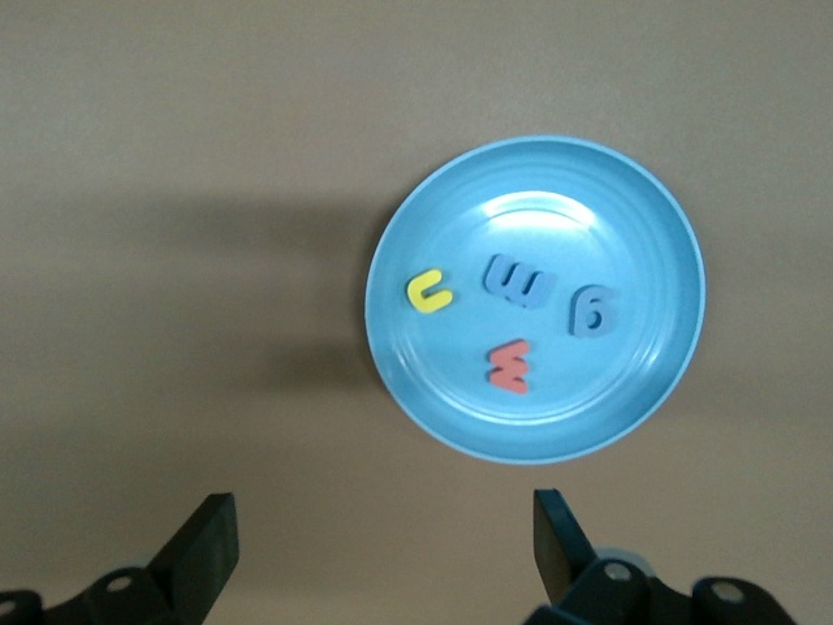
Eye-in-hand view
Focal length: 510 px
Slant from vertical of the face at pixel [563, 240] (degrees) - 90 degrees
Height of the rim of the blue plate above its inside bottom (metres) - 0.02 m
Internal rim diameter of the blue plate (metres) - 0.19 m
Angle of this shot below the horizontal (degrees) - 76 degrees
